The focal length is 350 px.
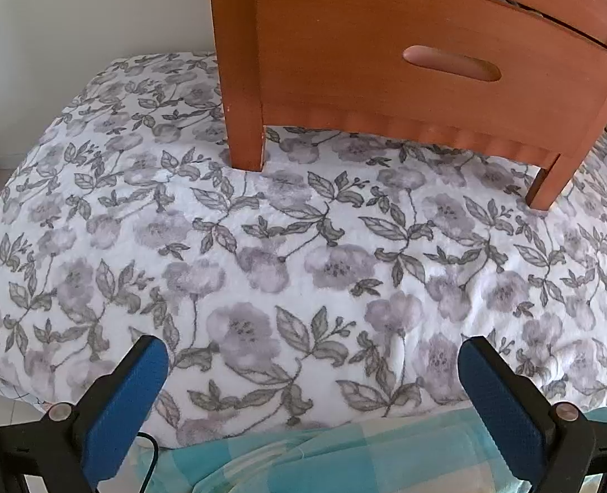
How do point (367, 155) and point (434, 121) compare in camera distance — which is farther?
point (367, 155)

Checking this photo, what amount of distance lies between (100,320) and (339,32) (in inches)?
14.96

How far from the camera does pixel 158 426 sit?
0.887 feet

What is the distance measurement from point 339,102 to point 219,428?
0.345 meters

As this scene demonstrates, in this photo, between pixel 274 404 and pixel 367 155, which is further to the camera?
pixel 367 155

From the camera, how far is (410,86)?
1.001 feet

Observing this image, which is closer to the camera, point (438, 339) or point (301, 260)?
point (438, 339)

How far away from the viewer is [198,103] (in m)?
0.535

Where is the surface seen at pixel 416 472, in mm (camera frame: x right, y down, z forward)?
(61, 124, 151)

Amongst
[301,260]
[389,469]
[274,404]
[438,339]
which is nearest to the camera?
[389,469]

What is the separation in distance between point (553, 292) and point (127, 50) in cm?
98.5

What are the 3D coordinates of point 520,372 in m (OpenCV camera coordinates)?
(0.236, 0.139, 0.302)

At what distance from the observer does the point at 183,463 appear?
0.800ft

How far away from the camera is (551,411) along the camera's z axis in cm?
6.4

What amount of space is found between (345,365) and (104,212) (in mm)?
357

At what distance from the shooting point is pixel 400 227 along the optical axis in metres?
0.404

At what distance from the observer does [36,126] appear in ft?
2.844

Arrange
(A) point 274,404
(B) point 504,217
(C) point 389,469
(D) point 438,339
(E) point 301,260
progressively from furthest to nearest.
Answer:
(B) point 504,217 → (E) point 301,260 → (D) point 438,339 → (A) point 274,404 → (C) point 389,469

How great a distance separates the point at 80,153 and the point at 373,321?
516mm

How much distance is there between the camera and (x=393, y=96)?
0.320 m

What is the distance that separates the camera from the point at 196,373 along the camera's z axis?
0.303 meters

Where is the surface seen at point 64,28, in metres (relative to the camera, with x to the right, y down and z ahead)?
(-0.627, -0.559, 0.590)

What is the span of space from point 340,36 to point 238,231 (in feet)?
0.786
